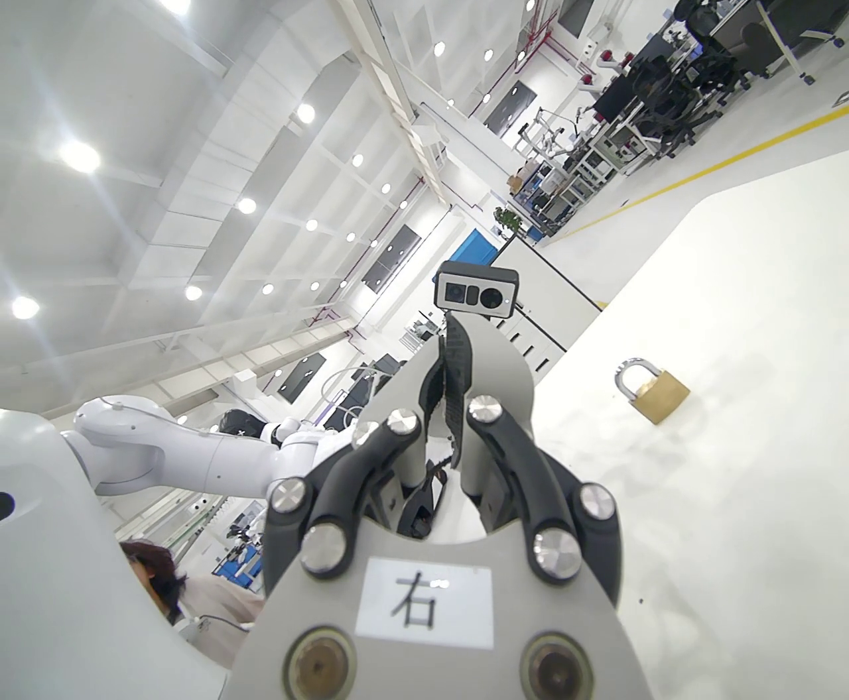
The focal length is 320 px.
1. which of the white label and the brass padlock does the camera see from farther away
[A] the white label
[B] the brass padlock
B
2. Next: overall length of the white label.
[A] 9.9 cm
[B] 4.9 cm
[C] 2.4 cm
C
